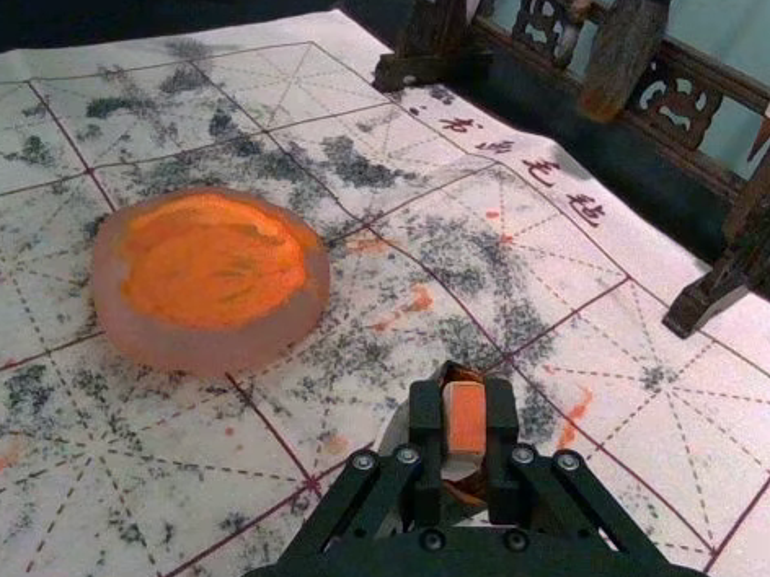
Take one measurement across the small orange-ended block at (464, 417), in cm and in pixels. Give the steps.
True span ≈ 2.2 cm
Endpoints: (464, 382), (464, 476)
Apparent span = 476 − 382 = 94 px
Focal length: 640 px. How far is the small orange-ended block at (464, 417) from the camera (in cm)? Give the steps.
Depth = focal length × true span ÷ apparent span = 640 × 2.2 ÷ 94 = 15.0 cm
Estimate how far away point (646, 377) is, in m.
0.276
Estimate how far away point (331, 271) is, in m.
0.295
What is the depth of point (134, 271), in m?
0.252
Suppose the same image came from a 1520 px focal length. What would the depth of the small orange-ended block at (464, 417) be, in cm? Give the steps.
Depth = focal length × true span ÷ apparent span = 1520 × 2.2 ÷ 94 = 35.6 cm
